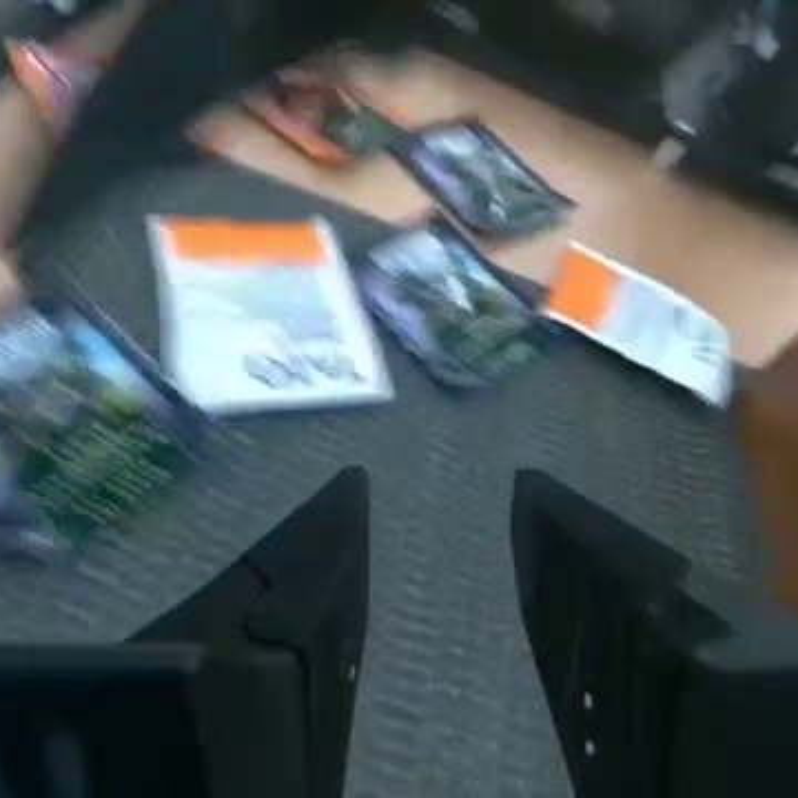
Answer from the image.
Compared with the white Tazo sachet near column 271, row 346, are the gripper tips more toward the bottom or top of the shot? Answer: bottom
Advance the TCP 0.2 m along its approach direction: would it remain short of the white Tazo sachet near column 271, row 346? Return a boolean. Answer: false
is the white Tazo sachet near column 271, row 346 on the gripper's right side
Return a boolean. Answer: false
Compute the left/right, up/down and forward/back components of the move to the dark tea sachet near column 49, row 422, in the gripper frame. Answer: left by 0.100 m; down by 0.021 m; forward by 0.089 m
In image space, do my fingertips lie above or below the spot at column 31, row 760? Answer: above
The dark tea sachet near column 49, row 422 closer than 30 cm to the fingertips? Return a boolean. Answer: true
